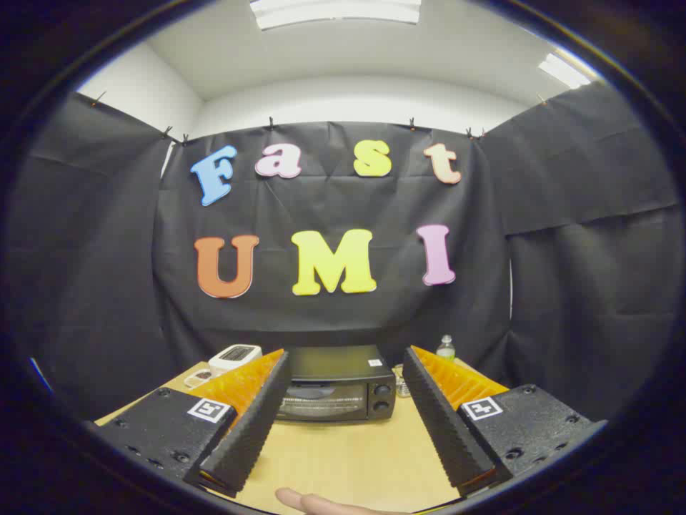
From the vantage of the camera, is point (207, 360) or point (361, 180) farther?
point (361, 180)

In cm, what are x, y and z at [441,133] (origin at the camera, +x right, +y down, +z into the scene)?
(62.5, -92.1, 120.4)

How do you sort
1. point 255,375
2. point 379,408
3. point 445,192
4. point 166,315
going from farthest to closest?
1. point 445,192
2. point 166,315
3. point 379,408
4. point 255,375

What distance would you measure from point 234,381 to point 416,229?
105.7 cm

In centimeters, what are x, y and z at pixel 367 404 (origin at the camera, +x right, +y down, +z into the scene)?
(5.5, 38.3, 43.2)

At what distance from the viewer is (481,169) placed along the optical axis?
112.2 centimetres

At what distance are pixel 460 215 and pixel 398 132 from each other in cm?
68.9

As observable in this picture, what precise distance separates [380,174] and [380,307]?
748mm

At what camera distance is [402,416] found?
471 millimetres

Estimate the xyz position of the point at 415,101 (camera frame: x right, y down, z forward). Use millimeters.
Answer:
(518, -1321, 1280)

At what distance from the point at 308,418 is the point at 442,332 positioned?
29.28 inches

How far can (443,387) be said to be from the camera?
0.09m

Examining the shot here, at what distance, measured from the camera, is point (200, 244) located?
96.4 centimetres

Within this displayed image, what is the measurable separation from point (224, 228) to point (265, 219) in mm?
208

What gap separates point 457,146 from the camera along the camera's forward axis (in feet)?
3.86

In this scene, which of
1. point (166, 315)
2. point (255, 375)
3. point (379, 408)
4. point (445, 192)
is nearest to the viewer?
point (255, 375)

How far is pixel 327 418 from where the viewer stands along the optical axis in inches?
17.11

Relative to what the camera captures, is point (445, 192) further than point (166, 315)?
Yes

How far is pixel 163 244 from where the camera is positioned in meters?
0.90

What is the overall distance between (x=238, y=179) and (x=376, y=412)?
1259 millimetres

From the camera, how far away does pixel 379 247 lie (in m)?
1.03

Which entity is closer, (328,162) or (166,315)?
(166,315)

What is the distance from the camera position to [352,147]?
3.782ft
